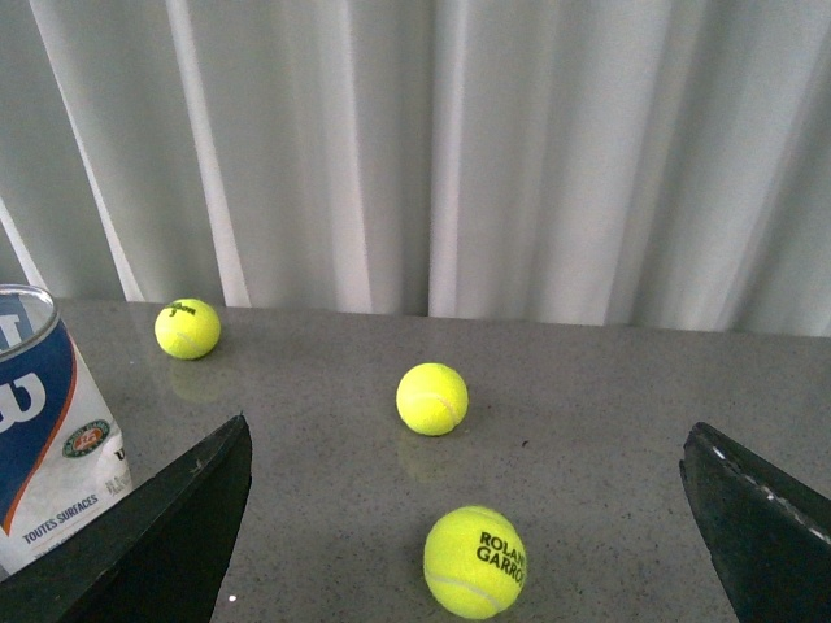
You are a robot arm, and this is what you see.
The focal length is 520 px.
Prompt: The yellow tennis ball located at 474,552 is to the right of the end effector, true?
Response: yes

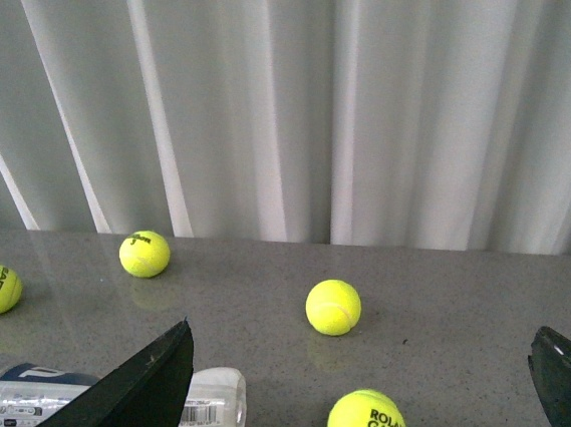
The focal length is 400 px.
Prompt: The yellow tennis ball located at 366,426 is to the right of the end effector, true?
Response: yes

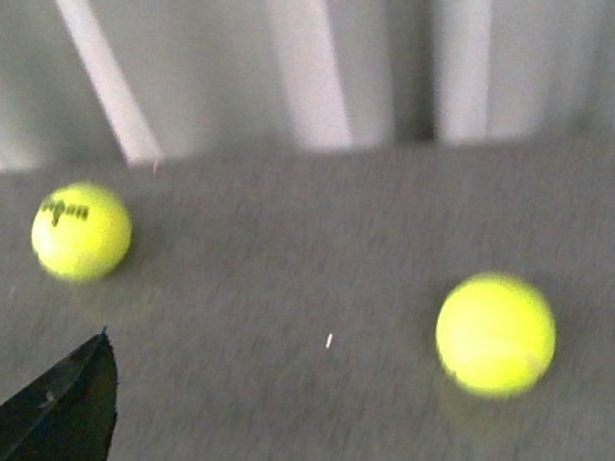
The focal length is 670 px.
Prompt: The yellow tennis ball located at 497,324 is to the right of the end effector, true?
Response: yes

